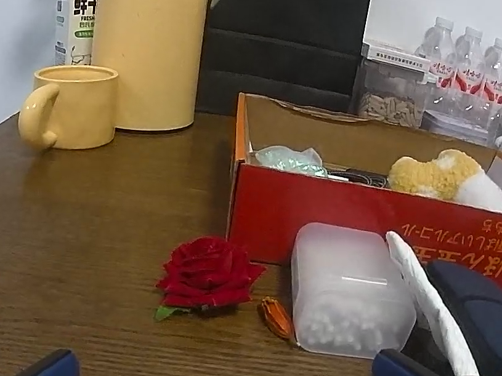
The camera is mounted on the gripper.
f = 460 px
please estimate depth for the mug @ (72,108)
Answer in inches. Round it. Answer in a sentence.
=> Measured from the camera, the mug @ (72,108) is 17in away.
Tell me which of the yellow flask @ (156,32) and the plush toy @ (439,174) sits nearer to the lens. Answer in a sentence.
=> In the depth comparison of the yellow flask @ (156,32) and the plush toy @ (439,174), the closer one is the plush toy.
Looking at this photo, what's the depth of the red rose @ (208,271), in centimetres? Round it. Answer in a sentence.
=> The distance between the lens and the red rose @ (208,271) is 25cm.
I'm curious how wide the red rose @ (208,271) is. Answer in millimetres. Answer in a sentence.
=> The red rose @ (208,271) is approximately 51mm in width.
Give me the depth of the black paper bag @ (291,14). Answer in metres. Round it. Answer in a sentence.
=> The black paper bag @ (291,14) has a depth from the camera of 0.60m.
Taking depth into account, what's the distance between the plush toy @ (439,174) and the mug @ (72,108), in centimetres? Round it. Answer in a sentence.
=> The real-world distance between the plush toy @ (439,174) and the mug @ (72,108) is approximately 37cm.
